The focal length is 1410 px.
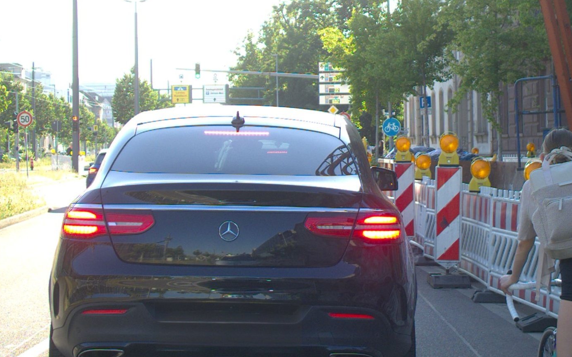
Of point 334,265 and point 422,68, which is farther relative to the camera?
point 422,68

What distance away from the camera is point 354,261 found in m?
7.03

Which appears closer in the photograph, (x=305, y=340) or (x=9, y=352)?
(x=305, y=340)

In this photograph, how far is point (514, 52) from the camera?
1213 inches

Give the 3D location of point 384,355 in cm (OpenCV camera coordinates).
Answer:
(49, 88, 703)

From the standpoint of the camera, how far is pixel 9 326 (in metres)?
11.6

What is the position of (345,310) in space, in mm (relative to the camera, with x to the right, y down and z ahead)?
(301, 657, 7081)

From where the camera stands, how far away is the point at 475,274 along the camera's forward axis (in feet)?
50.9

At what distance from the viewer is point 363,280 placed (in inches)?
277

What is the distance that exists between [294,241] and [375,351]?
0.68 m

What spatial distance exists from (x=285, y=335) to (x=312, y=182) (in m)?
0.83

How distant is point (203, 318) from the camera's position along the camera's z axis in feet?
23.0

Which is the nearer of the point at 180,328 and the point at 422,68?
the point at 180,328

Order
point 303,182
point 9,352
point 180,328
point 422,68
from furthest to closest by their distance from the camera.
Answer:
1. point 422,68
2. point 9,352
3. point 303,182
4. point 180,328

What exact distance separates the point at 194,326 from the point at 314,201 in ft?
2.81

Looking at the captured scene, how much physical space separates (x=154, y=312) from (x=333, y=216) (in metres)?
1.02

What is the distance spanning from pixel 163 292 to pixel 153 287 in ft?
0.26

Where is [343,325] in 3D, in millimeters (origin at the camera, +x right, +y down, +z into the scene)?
(288, 729, 7038)

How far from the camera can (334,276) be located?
703 centimetres

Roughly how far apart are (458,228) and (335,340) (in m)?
8.59

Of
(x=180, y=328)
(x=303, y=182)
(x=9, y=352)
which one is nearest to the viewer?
(x=180, y=328)

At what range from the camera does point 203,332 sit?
705 cm

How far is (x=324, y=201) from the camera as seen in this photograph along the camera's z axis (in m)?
7.05
